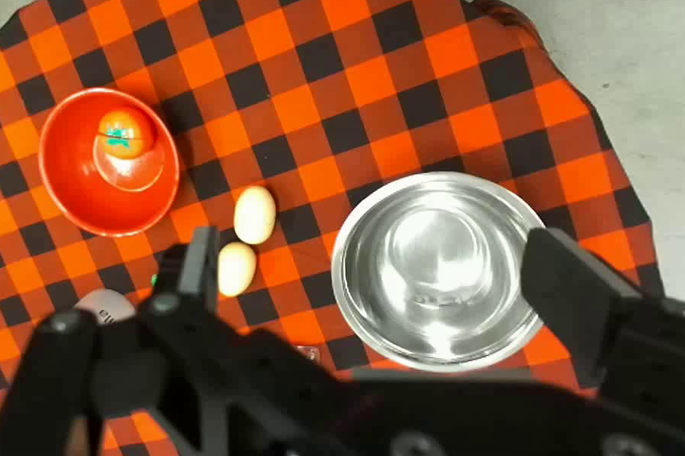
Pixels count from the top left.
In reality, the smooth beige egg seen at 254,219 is 0.044 metres wide.
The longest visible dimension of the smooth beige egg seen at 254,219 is 0.061 metres.
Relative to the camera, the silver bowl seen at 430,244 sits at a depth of 0.573 metres.
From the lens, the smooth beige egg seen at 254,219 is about 0.579 metres away.
